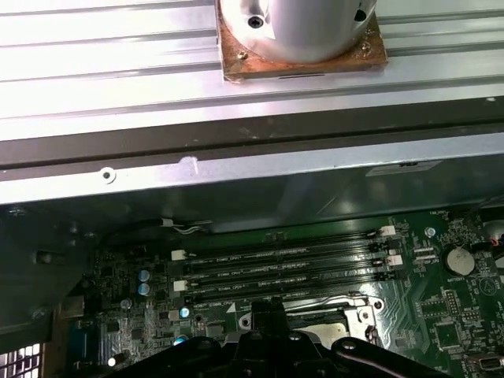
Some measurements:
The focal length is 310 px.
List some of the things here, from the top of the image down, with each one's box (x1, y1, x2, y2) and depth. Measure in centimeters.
- green motherboard: [86, 211, 504, 377]; 22.7 cm
- black memory slot: [183, 258, 384, 288]; 22.3 cm
- black memory slot: [189, 272, 395, 304]; 22.2 cm

